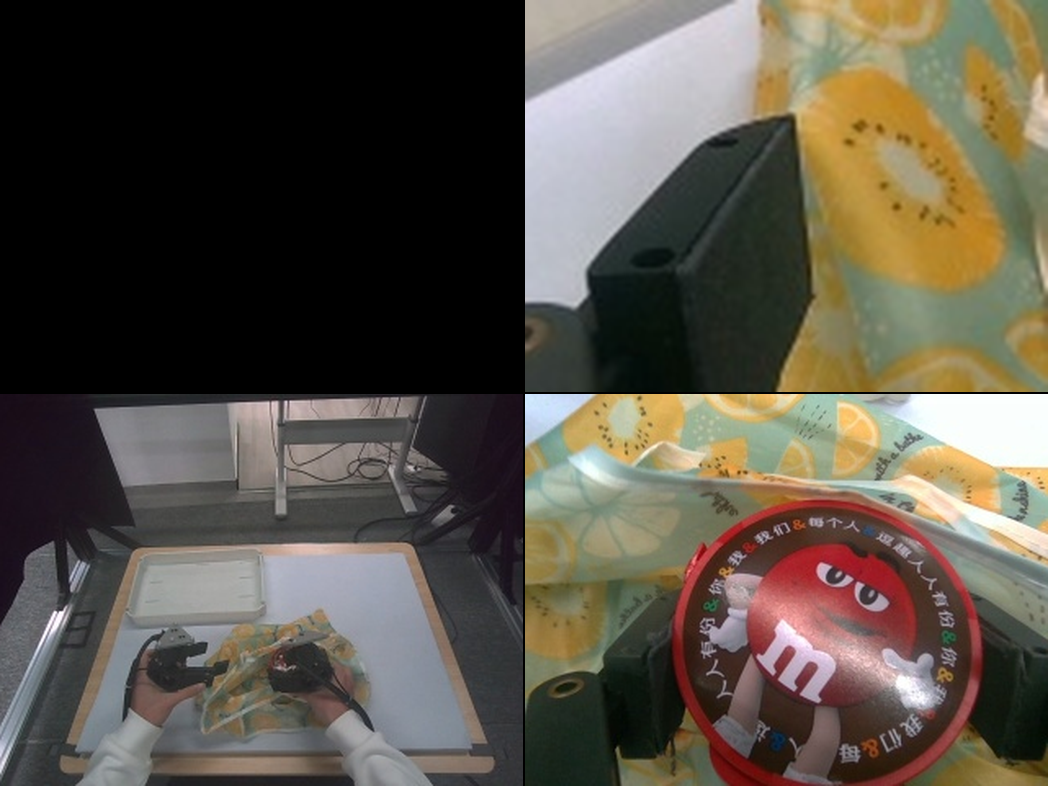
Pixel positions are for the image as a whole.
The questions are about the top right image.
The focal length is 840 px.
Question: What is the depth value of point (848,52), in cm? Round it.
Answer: 17 cm

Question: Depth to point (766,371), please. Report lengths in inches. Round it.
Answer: 4 in

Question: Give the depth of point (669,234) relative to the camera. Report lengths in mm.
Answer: 84 mm

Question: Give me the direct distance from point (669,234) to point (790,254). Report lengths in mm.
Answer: 26 mm

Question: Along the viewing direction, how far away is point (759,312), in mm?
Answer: 95 mm

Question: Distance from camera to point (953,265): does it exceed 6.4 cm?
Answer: Yep

